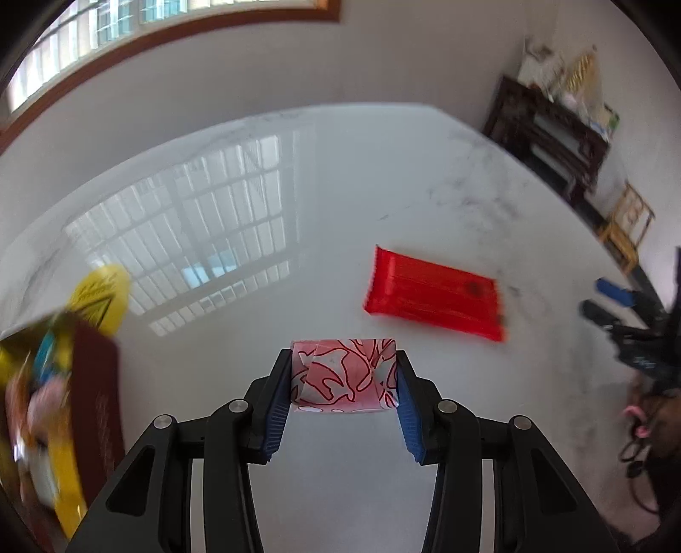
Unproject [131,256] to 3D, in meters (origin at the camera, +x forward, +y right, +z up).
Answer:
(0.190, -0.200, 0.030)

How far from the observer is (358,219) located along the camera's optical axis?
235 mm

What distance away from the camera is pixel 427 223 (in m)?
0.241

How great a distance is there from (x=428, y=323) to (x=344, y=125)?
0.347 metres

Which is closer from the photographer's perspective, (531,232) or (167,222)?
(167,222)

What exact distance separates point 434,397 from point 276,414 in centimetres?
5.3

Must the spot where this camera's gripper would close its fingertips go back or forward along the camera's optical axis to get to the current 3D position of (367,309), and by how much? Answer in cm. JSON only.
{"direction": "forward", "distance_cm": 4.1}

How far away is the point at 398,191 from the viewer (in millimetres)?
267

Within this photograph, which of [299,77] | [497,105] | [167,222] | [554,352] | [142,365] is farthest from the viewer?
[497,105]

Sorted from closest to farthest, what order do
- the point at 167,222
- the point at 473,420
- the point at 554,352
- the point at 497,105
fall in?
the point at 473,420, the point at 554,352, the point at 167,222, the point at 497,105

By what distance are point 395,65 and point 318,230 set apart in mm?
1275

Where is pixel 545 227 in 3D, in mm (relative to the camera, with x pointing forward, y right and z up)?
(278, 287, 85)

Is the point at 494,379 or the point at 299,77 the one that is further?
the point at 299,77

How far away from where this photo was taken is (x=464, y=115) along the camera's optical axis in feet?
4.578

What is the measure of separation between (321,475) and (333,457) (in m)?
0.013

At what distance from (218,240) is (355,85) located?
1151 mm

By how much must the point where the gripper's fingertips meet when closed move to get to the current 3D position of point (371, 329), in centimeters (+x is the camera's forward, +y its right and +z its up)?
(4.3, 2.1, 0.7)

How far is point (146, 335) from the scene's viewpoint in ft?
0.500

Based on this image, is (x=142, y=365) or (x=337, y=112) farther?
(x=337, y=112)

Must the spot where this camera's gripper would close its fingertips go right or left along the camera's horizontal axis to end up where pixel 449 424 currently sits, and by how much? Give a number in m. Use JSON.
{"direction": "right", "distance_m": 0.032}

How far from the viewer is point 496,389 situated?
153mm

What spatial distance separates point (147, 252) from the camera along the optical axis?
19.5 centimetres

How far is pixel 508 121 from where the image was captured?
136.5 centimetres

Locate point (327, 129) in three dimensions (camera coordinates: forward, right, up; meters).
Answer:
(0.350, -0.021, 0.244)

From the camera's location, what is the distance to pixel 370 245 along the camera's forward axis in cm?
21.7

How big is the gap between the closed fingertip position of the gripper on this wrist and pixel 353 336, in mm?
40

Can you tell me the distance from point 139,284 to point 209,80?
2.958 ft
